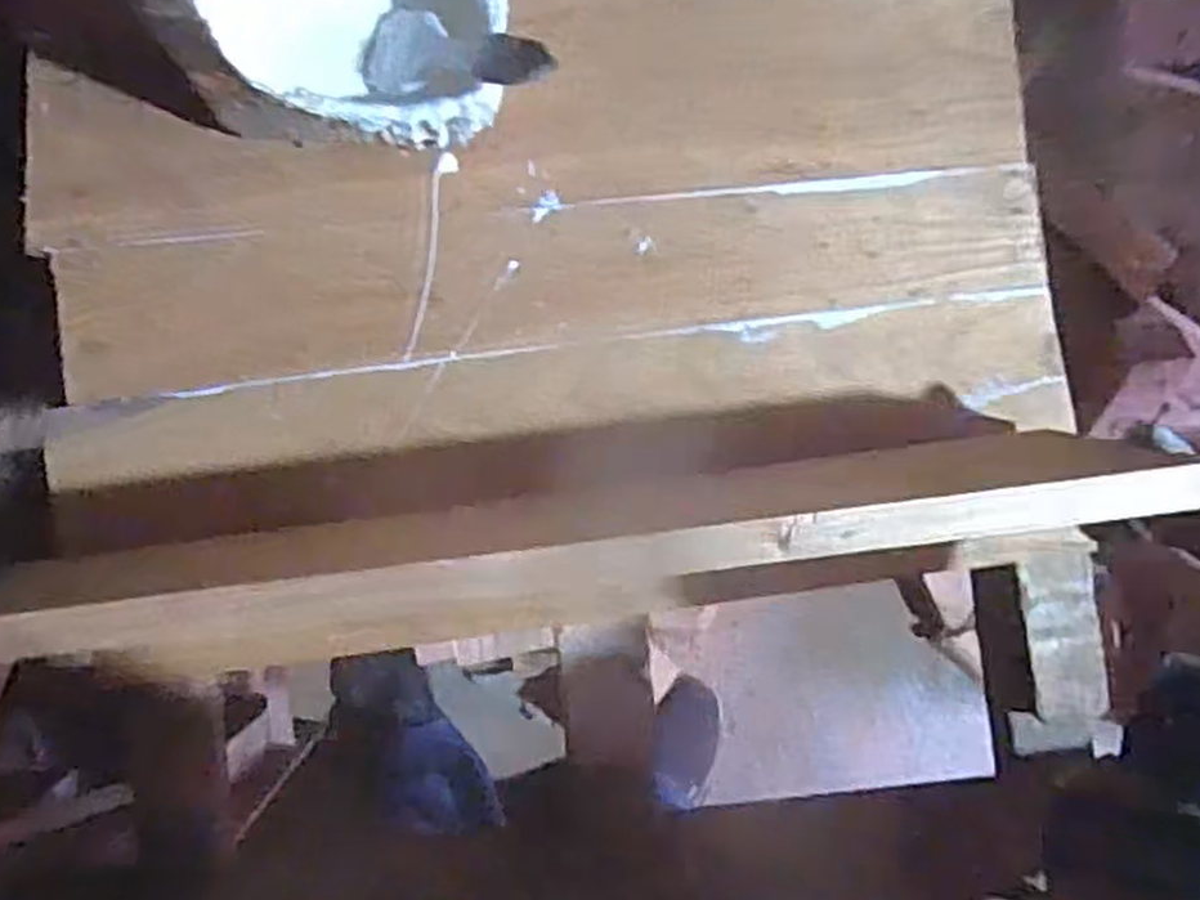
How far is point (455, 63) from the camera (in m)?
0.486
